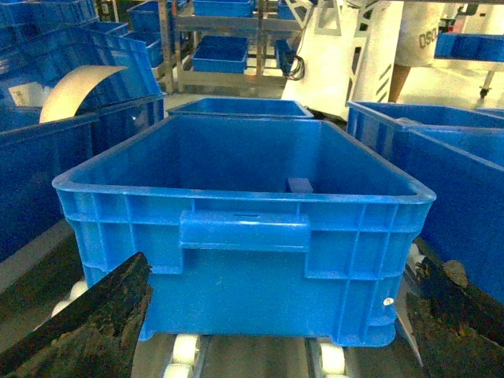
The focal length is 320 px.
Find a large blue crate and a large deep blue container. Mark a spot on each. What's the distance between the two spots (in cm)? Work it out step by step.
Large blue crate: pixel (266, 256), depth ~ 27.0 cm
Large deep blue container: pixel (459, 163), depth ~ 43.3 cm
Difference across the image ~ 28.5 cm
Depth difference = 43.3 - 27.0 = 16.3 cm
Straight-line distance = sqrt(difference across the image**2 + depth difference**2) = sqrt(28.5**2 + 16.3**2) = 32.8 cm
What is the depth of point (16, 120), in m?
0.616
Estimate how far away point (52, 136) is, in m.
0.499
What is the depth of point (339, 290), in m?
0.287
